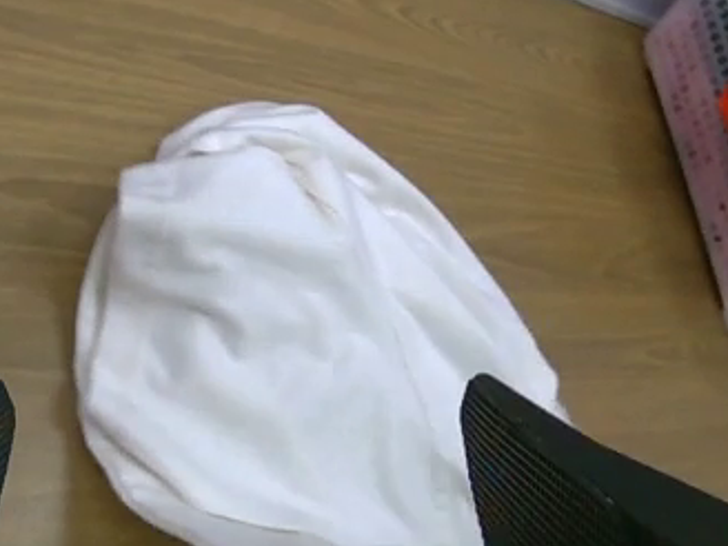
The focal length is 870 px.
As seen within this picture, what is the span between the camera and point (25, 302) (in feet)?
1.230

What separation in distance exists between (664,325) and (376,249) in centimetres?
31.5

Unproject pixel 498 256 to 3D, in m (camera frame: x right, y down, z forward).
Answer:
(0.086, -0.011, 0.581)

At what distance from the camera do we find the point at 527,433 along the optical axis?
117 millimetres

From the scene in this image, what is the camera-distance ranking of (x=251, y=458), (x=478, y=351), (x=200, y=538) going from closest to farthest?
1. (x=200, y=538)
2. (x=251, y=458)
3. (x=478, y=351)

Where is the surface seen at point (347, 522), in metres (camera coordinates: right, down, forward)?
(-0.008, 0.116, 0.404)

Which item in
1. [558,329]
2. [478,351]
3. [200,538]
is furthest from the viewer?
[558,329]

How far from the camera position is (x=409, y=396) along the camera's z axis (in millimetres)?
432

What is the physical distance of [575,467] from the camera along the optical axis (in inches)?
4.06

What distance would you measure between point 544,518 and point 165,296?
0.287 m

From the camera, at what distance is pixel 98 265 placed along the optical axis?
38.0cm

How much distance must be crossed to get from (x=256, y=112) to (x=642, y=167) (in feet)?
1.270

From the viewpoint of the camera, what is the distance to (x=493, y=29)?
66.5cm

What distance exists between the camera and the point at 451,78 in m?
0.615

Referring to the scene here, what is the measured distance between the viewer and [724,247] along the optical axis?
711 millimetres

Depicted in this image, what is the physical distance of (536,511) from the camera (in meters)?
0.112

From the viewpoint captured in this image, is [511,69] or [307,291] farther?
[511,69]

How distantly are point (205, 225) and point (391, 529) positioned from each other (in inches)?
6.75

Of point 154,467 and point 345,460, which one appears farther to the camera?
point 345,460

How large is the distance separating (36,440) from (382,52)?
0.346m

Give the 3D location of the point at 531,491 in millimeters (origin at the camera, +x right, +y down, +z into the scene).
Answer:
(21, 28, 115)

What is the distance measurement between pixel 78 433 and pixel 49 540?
0.153ft

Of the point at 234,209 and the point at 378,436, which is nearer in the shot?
the point at 234,209
